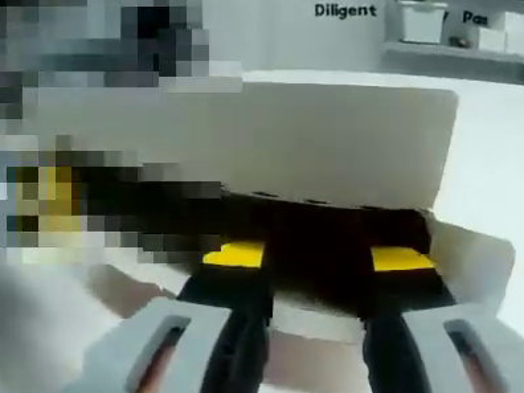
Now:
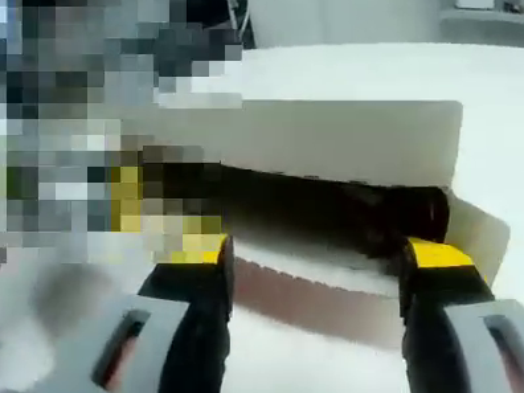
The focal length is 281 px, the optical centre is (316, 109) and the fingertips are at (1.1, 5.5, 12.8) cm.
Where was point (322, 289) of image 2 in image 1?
[278, 336]
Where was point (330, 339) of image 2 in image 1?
[286, 391]
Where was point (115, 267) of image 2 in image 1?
[51, 297]
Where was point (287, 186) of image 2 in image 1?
[235, 208]
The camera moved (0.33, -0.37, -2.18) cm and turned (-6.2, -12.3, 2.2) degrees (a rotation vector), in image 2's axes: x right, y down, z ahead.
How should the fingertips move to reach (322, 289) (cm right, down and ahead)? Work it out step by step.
Match in image 1: (278, 336)
Lens distortion: too large to triangulate
Depth by eye ≈ 17.6 cm
Right of the camera ≈ 0.4 cm
Down from the camera ≈ 13.2 cm
Offset = (right, down, depth) - fingertips = (0.4, 13.2, 17.6) - (1.1, 5.5, 12.8) = (-0.7, 7.7, 4.8) cm
Is that point where the fingertips would close? no
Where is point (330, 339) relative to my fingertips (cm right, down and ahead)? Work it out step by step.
Match in image 1: (286, 391)
Lens distortion: too large to triangulate
Depth by eye ≈ 13.8 cm
Right of the camera ≈ 0.9 cm
Down from the camera ≈ 15.0 cm
Offset = (right, down, depth) - fingertips = (0.9, 15.0, 13.8) - (1.1, 5.5, 12.8) = (-0.2, 9.5, 1.0) cm
Is that point where the fingertips would close? no
